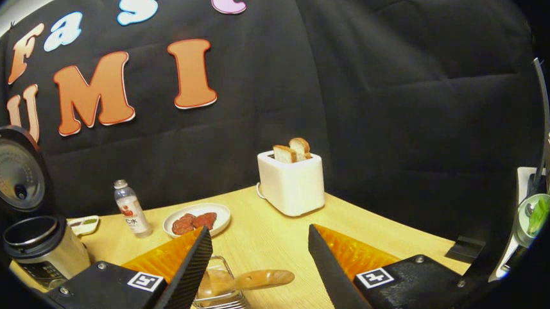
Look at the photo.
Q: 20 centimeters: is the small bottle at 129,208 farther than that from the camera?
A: yep
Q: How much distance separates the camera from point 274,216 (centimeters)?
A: 55.6 centimeters
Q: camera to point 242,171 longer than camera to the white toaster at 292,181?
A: yep
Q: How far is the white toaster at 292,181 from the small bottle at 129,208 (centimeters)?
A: 44.6 centimeters
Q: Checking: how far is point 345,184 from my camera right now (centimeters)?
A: 93.7 centimeters
